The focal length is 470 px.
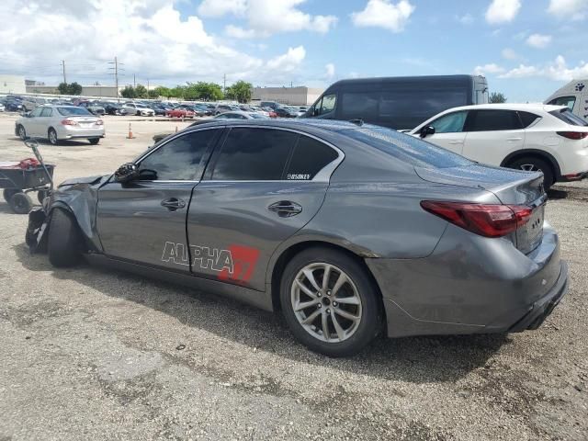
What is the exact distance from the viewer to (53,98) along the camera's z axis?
70062 millimetres

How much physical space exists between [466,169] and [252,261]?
1.61 m

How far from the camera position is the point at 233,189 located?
348cm

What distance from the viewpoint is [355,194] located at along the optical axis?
2.96 m

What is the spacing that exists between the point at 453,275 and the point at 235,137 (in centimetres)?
199

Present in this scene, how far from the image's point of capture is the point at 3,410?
2.57 m

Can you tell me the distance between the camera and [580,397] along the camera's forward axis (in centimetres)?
269

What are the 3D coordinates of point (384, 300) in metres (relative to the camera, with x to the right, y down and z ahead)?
(0.54, 0.48, 2.82)

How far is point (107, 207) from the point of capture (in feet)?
14.1

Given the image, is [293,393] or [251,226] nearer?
[293,393]

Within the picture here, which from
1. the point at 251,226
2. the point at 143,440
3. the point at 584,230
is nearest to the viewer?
the point at 143,440

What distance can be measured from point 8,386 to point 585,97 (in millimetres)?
17908

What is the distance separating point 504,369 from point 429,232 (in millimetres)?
1078

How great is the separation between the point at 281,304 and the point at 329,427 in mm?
1017

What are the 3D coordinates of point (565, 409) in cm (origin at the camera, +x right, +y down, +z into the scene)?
(148, 103, 258)

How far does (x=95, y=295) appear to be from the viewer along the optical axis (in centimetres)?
416

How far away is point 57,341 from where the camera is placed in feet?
11.0

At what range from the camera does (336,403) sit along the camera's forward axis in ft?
8.70

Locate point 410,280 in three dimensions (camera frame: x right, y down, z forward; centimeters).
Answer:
(67, 35, 272)

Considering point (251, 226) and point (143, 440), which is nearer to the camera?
point (143, 440)

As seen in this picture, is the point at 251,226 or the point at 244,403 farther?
the point at 251,226

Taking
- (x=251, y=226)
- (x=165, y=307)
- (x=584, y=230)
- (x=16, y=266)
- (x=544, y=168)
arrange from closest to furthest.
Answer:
(x=251, y=226) → (x=165, y=307) → (x=16, y=266) → (x=584, y=230) → (x=544, y=168)

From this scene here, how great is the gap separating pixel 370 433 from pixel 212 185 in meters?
2.08
